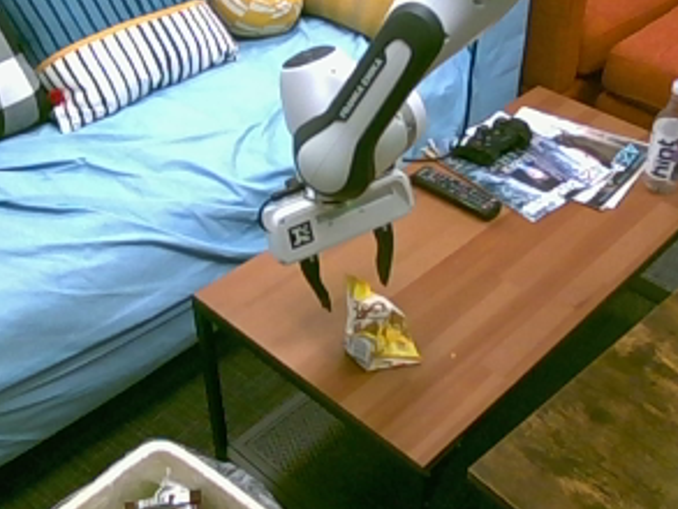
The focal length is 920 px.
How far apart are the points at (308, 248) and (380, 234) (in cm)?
10.7
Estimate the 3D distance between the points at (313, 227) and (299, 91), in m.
0.186
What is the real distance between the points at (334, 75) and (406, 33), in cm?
18.9
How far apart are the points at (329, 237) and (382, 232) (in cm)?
8.2
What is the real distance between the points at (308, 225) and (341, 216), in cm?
4.4
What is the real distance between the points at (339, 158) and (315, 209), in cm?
19.1
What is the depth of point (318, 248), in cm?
117.4
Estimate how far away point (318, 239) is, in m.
1.168
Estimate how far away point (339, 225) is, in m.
1.176
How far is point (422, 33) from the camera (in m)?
0.884
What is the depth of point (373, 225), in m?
1.201
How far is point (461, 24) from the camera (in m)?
0.890
